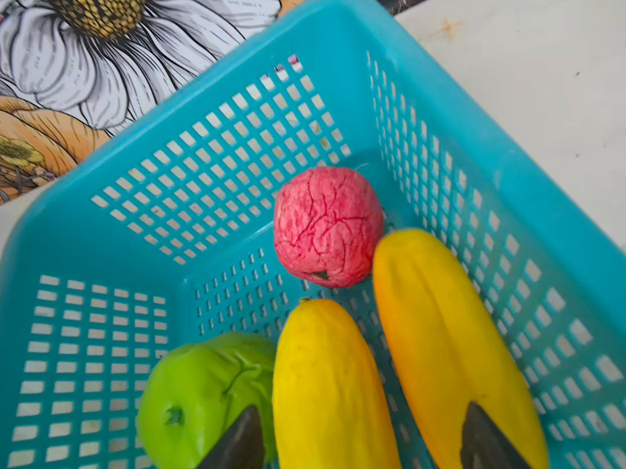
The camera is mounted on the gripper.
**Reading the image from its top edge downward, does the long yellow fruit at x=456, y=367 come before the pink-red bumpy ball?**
No

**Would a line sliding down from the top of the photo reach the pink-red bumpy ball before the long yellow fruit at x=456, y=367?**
Yes

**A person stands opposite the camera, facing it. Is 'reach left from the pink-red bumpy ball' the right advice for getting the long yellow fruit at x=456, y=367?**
Yes

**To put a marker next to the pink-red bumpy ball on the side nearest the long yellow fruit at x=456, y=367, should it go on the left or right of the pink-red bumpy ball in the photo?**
Right

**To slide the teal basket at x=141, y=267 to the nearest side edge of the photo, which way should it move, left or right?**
Left

